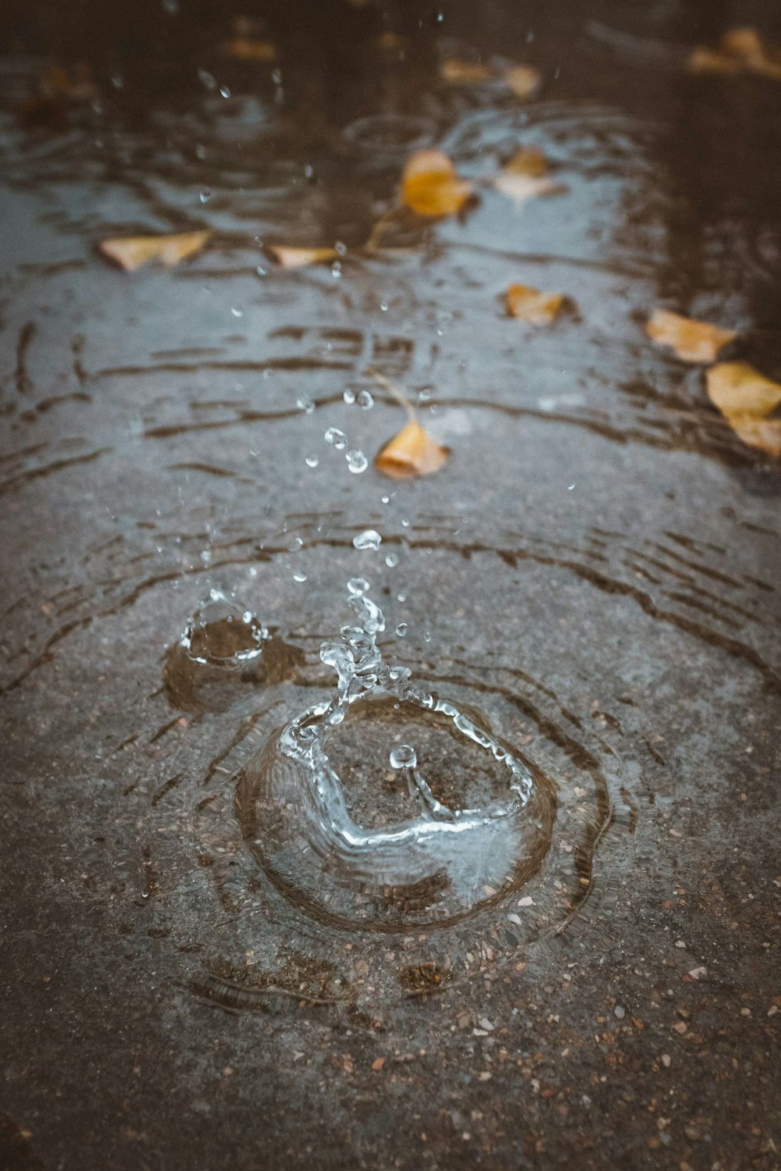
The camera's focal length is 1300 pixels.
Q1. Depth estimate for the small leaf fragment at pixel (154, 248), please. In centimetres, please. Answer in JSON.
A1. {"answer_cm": 50.7}

